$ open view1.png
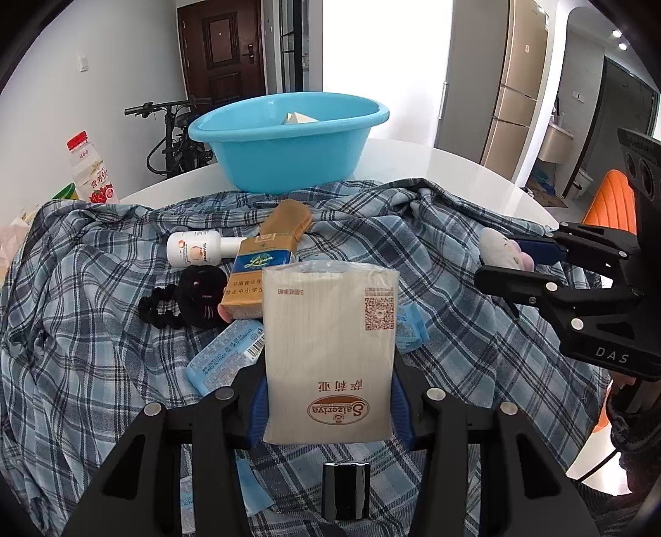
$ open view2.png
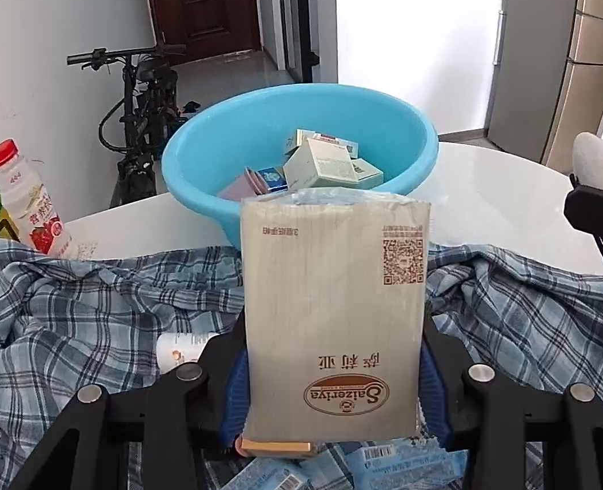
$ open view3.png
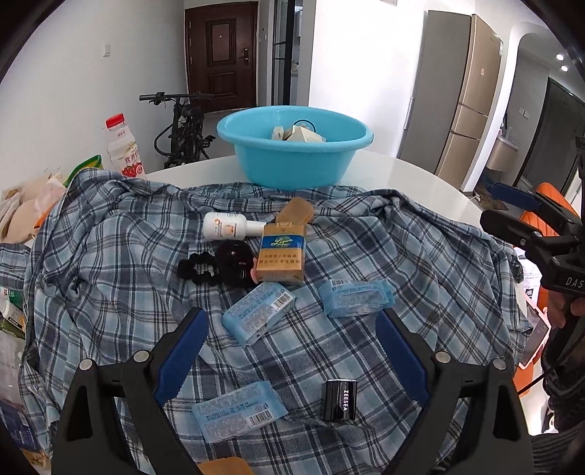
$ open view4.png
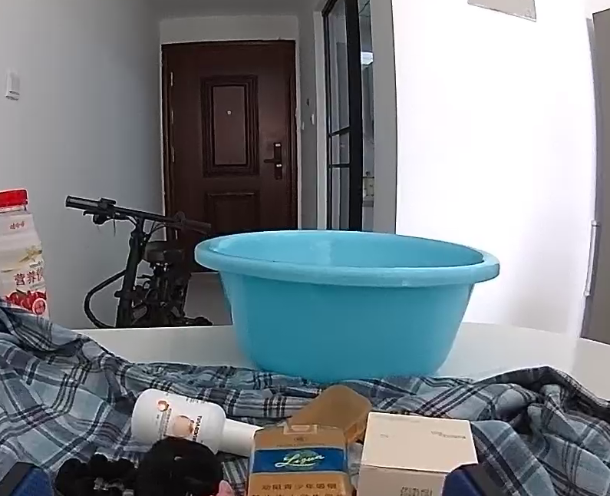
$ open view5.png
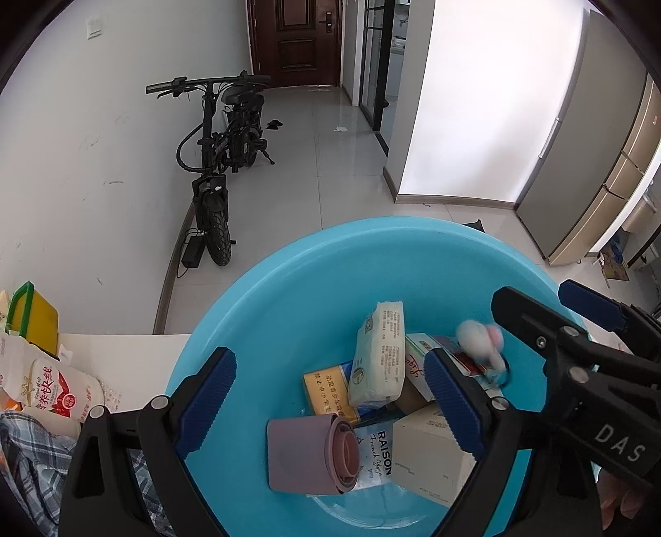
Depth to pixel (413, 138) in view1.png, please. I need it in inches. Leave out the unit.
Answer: 65.6
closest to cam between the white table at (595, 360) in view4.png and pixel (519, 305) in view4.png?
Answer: white table at (595, 360) in view4.png
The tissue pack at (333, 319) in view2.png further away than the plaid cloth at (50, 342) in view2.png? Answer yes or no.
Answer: no
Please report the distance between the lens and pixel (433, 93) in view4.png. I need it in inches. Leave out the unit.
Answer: 64.2
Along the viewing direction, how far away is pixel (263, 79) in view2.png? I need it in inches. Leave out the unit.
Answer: 115.1
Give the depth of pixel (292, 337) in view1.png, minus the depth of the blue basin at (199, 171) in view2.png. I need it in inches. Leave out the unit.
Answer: -12.5
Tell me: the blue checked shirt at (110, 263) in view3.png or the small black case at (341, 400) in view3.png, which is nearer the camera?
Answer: small black case
